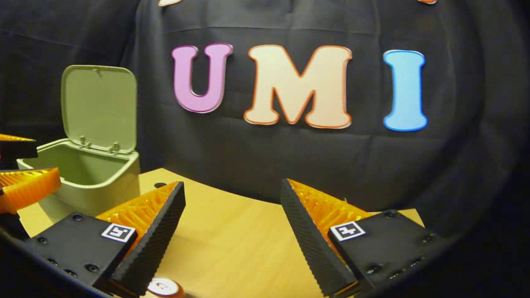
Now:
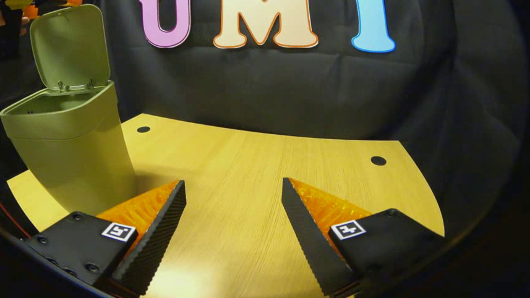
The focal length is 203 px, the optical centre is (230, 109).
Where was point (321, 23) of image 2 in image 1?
[355, 102]
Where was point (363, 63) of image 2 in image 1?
[392, 143]
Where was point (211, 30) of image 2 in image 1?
[243, 102]
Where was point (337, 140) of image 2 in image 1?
hidden
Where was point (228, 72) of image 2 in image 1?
[256, 146]
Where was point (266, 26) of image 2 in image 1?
[300, 105]
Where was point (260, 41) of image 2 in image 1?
[292, 120]
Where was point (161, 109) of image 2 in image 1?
[183, 171]
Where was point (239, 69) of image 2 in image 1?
[267, 144]
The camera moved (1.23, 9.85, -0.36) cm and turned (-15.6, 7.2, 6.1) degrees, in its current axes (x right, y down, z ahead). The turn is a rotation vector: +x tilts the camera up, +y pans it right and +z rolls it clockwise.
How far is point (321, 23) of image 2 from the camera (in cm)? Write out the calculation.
Same point in image 1: (355, 102)
Lens distortion: too large to triangulate
Depth ~ 54.4 cm
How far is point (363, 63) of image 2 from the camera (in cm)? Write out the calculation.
Same point in image 1: (392, 143)
Lens distortion: too large to triangulate
Depth ~ 54.2 cm
